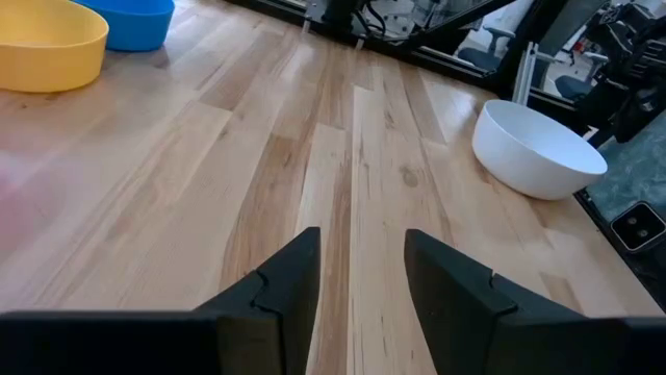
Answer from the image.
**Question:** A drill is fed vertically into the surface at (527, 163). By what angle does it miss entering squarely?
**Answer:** about 76 deg

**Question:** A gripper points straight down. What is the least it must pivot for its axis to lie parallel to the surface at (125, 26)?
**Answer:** about 13 deg

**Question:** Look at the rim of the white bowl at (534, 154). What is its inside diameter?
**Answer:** about 14.8 centimeters

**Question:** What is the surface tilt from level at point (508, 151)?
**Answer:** about 78 deg

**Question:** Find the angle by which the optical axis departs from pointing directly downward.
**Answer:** about 52 deg

